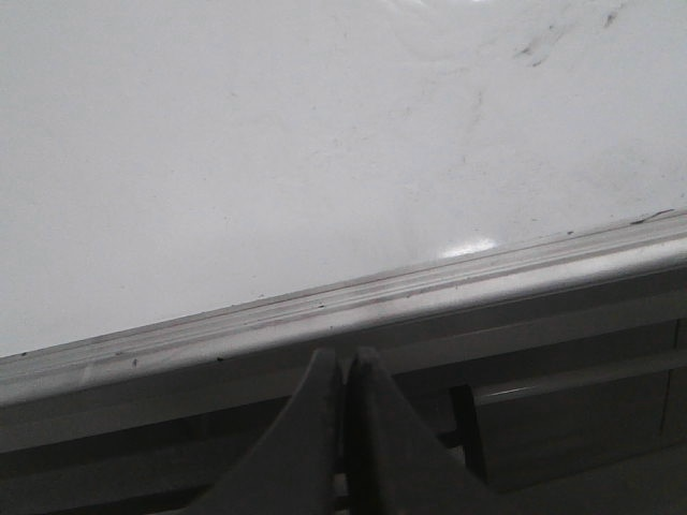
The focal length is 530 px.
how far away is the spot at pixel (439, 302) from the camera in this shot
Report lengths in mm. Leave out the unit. 190
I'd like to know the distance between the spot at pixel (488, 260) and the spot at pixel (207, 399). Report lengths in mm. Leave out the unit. 118
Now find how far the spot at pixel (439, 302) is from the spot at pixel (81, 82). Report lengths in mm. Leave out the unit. 165
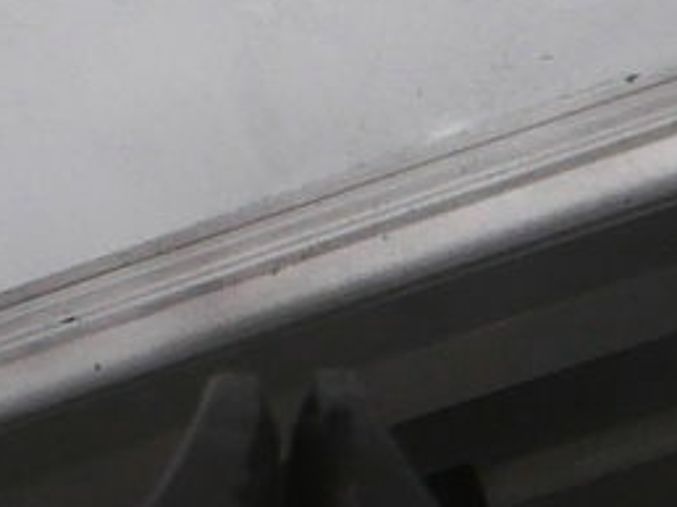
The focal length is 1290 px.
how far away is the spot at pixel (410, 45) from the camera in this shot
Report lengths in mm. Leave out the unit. 198
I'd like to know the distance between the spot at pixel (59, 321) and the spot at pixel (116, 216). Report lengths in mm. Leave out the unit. 18
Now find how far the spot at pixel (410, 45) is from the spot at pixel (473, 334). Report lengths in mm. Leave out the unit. 45
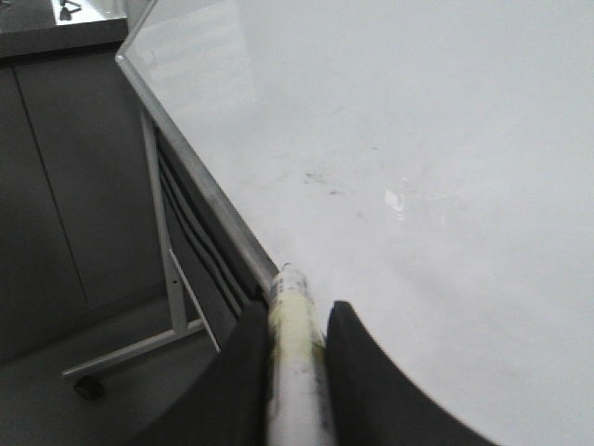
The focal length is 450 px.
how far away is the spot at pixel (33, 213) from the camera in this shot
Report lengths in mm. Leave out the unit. 924
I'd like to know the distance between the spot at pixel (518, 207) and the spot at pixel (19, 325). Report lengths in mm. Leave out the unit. 1187
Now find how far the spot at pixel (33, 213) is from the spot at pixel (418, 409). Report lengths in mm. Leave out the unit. 1019
